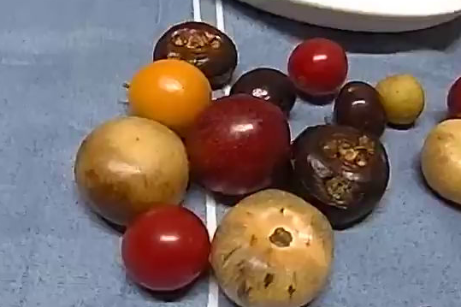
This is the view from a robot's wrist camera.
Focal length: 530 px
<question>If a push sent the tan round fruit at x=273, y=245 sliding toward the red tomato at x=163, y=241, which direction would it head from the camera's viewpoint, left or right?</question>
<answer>left</answer>
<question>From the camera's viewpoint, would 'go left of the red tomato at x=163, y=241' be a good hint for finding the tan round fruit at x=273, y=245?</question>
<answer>no</answer>
